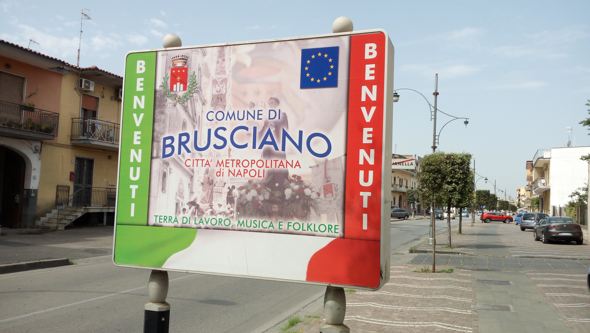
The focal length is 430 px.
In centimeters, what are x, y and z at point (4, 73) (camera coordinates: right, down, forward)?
(-1288, -412, 1894)

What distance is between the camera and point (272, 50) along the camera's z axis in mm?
2393

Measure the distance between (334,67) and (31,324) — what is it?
6.08 meters

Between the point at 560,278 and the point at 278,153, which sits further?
the point at 560,278

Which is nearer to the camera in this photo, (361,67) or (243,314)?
(361,67)

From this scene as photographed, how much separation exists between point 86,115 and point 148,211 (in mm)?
23131

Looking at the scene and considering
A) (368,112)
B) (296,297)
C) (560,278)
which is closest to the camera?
(368,112)

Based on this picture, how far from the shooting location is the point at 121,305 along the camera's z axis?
23.7ft

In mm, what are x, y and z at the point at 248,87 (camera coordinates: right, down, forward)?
(-262, -449, 2434)

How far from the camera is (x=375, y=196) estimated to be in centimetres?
212

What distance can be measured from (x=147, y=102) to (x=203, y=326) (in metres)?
4.44

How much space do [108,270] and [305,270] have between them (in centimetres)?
998

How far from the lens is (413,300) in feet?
25.4

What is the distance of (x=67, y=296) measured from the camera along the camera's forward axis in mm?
7852

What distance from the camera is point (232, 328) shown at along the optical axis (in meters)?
6.16

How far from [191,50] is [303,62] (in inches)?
29.9

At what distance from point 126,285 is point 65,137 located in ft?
51.4

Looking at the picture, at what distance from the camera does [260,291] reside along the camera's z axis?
28.6ft

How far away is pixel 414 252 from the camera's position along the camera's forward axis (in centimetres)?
1684

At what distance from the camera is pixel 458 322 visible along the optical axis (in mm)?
6191

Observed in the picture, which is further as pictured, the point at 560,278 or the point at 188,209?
the point at 560,278

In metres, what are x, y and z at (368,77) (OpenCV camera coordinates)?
(0.38, -0.46, 2.20)

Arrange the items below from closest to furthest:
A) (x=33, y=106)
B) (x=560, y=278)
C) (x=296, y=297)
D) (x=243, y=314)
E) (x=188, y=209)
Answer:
(x=188, y=209) < (x=243, y=314) < (x=296, y=297) < (x=560, y=278) < (x=33, y=106)
